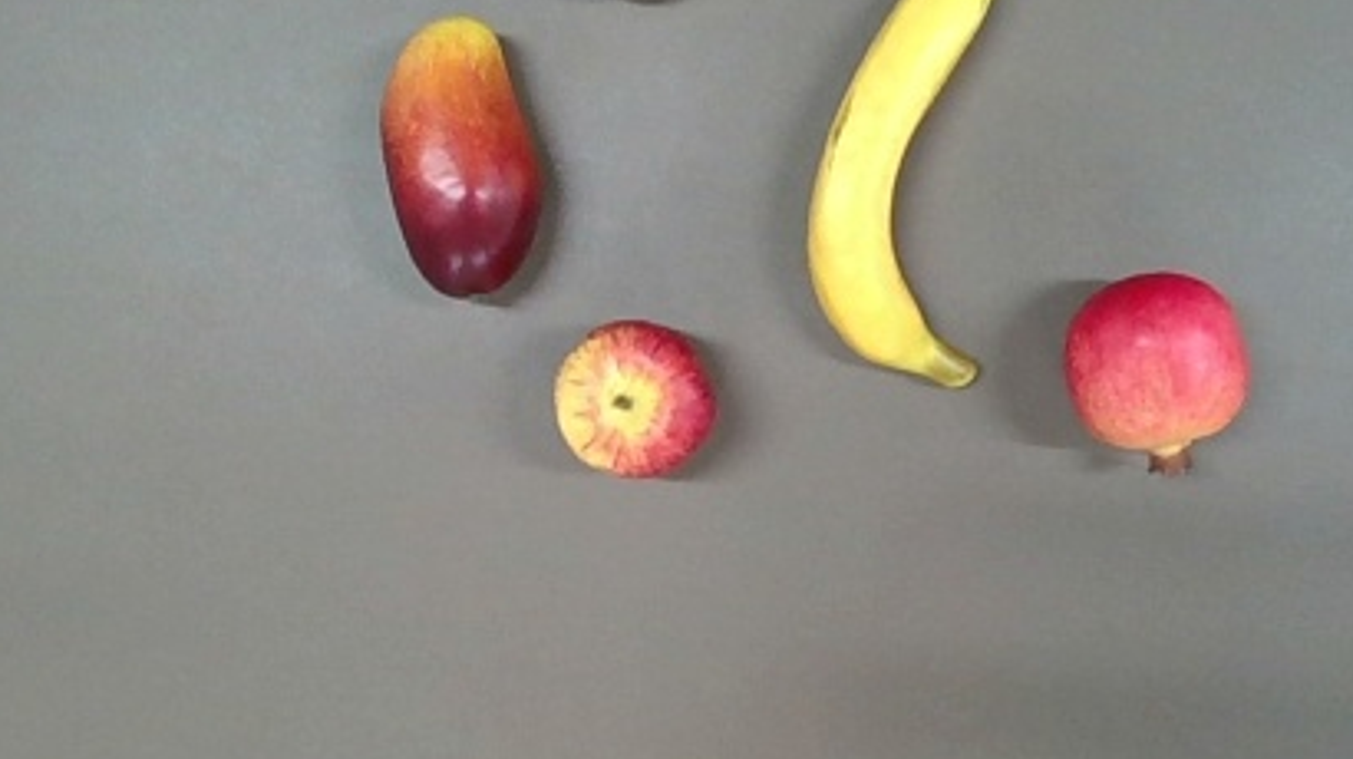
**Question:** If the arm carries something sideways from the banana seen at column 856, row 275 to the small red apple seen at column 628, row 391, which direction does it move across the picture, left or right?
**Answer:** Left

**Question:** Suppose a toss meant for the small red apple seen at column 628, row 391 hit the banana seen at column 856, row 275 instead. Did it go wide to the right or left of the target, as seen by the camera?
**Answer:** Right

